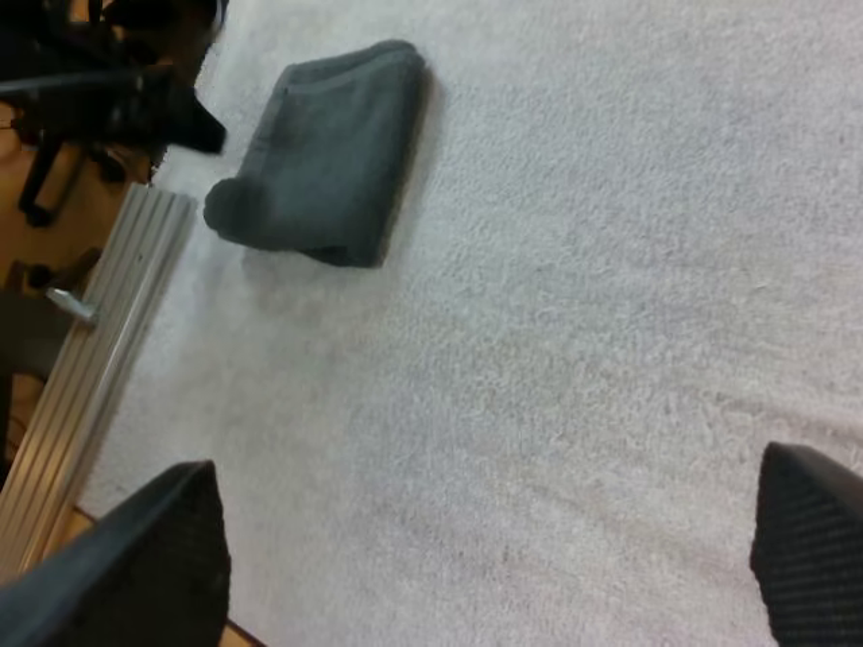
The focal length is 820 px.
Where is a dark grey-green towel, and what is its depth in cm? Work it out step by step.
Location: (313, 192)
Edges: (290, 249), (337, 56)
Span in the image = √((337 - 290)² + (249 - 56)²) = 199 px
Real span ≈ 14.5 cm
Depth = focal length × real span / span in the image = 820 × 14.5 / 199 = 59.7 cm
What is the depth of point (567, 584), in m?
0.389
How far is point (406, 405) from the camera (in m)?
0.478
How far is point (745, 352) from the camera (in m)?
0.374
